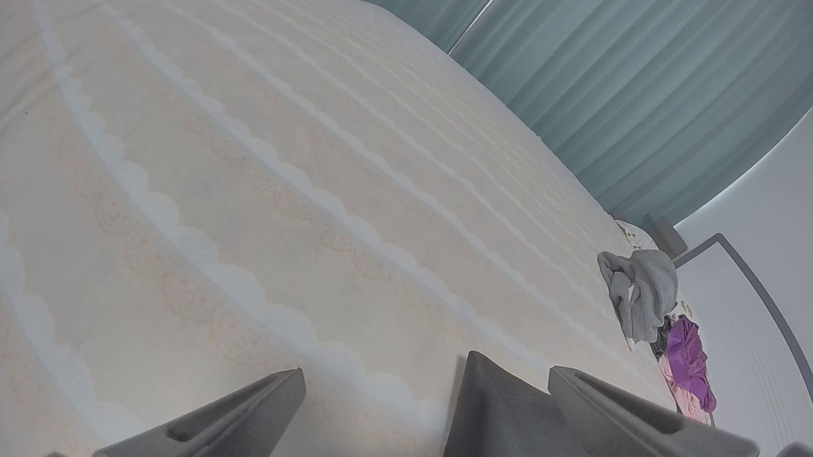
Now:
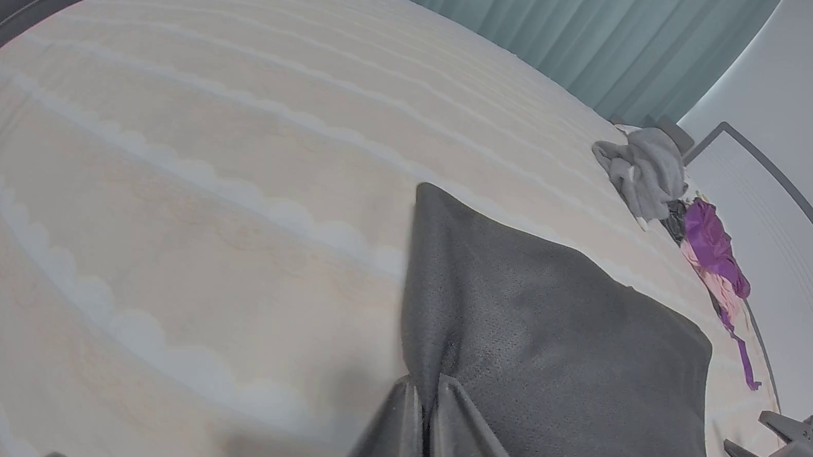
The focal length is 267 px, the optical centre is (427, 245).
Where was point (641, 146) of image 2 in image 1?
[644, 266]
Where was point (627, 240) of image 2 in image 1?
[616, 365]
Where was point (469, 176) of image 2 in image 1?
[502, 312]
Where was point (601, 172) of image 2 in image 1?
[603, 287]
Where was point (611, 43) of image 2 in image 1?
[629, 141]
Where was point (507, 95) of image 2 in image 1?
[534, 196]
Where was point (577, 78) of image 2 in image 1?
[588, 166]
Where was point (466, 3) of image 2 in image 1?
[504, 75]
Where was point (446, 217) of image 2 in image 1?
[486, 376]
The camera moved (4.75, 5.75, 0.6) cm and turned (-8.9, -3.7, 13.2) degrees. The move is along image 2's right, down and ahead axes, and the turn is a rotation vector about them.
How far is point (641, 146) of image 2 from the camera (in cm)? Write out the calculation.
In image 1: (644, 266)
Lens distortion: too large to triangulate
Depth ≈ 37.9 cm
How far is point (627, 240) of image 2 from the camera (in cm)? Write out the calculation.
In image 1: (616, 365)
Lens distortion: too large to triangulate
Depth ≈ 28.1 cm
